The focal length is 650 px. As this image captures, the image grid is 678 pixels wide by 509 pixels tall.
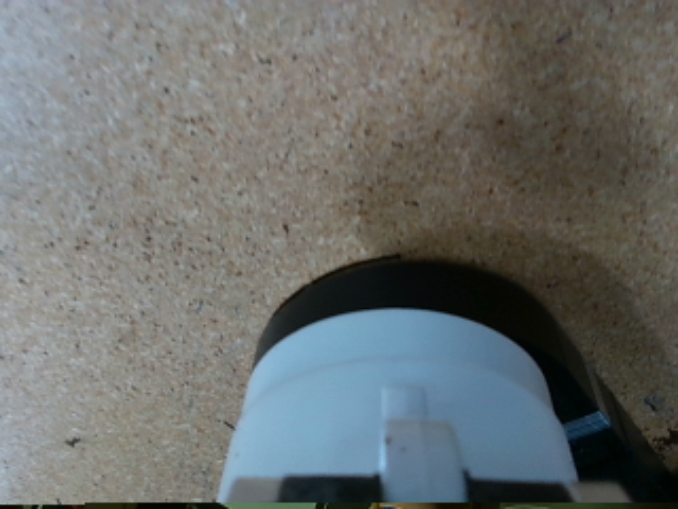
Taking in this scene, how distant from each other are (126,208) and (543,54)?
0.132 metres

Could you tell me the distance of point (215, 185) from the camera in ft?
0.654

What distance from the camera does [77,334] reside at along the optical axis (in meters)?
0.242

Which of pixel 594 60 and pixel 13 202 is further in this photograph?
pixel 13 202

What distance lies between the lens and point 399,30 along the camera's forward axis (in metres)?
0.168

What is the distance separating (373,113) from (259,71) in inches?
1.32

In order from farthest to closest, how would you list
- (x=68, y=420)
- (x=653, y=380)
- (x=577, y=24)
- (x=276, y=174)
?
(x=68, y=420)
(x=653, y=380)
(x=276, y=174)
(x=577, y=24)

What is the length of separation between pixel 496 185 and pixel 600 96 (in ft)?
0.124

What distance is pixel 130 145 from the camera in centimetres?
19.1

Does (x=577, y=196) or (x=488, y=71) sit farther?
(x=577, y=196)

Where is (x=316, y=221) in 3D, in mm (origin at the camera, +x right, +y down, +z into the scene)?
(-11, -10, 207)

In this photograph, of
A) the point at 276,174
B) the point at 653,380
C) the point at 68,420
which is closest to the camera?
the point at 276,174

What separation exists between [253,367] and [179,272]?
0.044 metres

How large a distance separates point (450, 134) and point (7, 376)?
19.8 centimetres

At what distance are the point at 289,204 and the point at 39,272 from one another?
9.2 centimetres

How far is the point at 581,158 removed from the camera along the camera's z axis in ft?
0.625

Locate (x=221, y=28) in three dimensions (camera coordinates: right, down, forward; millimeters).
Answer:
(-33, -58, 168)

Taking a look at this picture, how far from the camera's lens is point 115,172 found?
197 millimetres

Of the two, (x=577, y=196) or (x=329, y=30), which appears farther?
(x=577, y=196)

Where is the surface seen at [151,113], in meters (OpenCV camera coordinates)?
(-0.056, -0.040, 0.184)

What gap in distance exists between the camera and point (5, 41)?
0.564 feet

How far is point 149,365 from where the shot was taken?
0.830 ft

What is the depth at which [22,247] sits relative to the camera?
0.709 ft
